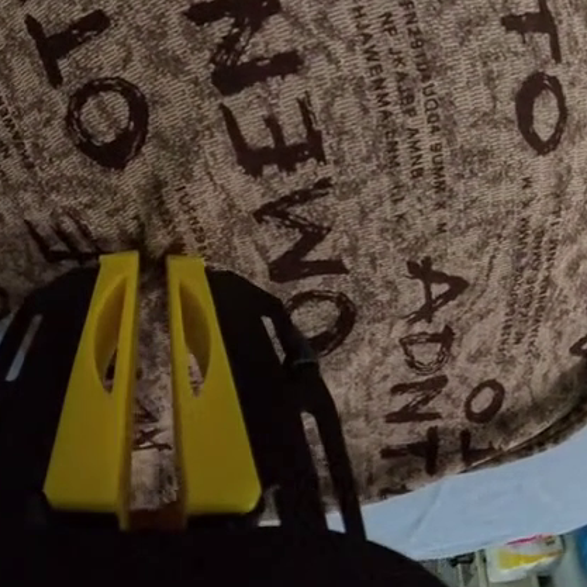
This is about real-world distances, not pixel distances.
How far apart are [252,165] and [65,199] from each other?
8.2 centimetres

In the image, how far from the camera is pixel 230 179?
0.478 ft

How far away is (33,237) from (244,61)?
0.404 feet

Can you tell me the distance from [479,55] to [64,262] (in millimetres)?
195

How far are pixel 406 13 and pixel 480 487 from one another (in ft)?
1.015

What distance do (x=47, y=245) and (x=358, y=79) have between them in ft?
0.495

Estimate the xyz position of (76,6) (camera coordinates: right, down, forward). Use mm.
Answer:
(-70, -106, 104)

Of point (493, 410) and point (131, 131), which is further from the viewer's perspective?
point (493, 410)

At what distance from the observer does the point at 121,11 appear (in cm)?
10.8

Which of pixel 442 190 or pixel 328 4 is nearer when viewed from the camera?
pixel 328 4

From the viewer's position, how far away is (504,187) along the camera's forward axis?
0.498 ft

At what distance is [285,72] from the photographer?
126 mm

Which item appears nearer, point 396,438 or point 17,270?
point 17,270

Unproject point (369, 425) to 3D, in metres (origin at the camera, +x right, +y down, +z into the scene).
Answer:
(0.047, 0.075, 0.226)

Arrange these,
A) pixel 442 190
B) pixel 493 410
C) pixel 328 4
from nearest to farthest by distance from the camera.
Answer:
pixel 328 4 < pixel 442 190 < pixel 493 410

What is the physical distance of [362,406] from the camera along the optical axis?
21.7 centimetres

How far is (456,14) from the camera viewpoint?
0.116 m

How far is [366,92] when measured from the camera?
13.1 centimetres

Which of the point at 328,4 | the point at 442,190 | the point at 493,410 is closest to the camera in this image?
the point at 328,4

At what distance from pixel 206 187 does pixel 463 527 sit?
35.9 cm

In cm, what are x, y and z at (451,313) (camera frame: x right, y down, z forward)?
(7.5, 0.9, 18.4)

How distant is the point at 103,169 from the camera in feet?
0.458

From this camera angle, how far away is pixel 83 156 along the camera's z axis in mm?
136
